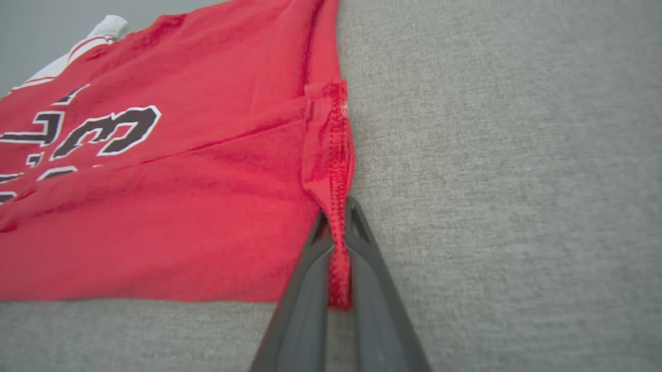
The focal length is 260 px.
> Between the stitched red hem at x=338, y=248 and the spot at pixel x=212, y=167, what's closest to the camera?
the stitched red hem at x=338, y=248
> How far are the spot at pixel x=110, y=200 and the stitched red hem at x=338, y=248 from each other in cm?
12.5 centimetres
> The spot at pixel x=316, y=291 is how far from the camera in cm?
6.5 centimetres
